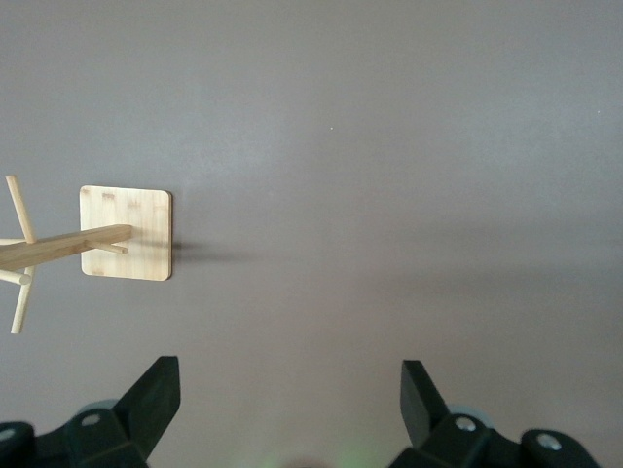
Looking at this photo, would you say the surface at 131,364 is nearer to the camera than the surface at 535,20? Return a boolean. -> false
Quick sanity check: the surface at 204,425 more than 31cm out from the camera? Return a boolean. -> true
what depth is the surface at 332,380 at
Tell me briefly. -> The surface at 332,380 has a depth from the camera of 68.9cm.
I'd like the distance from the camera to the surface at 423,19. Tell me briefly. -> The estimated depth of the surface at 423,19 from the camera is 60.0cm.
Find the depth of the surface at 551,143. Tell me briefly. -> The estimated depth of the surface at 551,143 from the camera is 61.6cm.
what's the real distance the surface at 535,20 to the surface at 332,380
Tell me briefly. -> The distance from the surface at 535,20 to the surface at 332,380 is 69.0cm.
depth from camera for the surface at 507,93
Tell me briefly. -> The distance between the lens and the surface at 507,93 is 60.9cm.
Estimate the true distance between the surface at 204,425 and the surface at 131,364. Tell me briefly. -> Between the surface at 204,425 and the surface at 131,364, the distance is 18.1cm.
